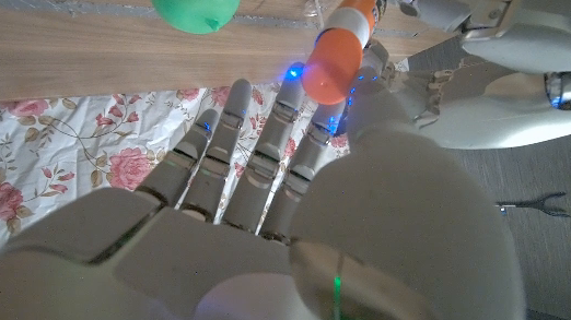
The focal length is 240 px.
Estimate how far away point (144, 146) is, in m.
0.507
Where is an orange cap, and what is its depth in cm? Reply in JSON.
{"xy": [334, 61], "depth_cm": 11.7}
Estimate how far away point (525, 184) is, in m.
1.456
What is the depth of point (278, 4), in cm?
32.8
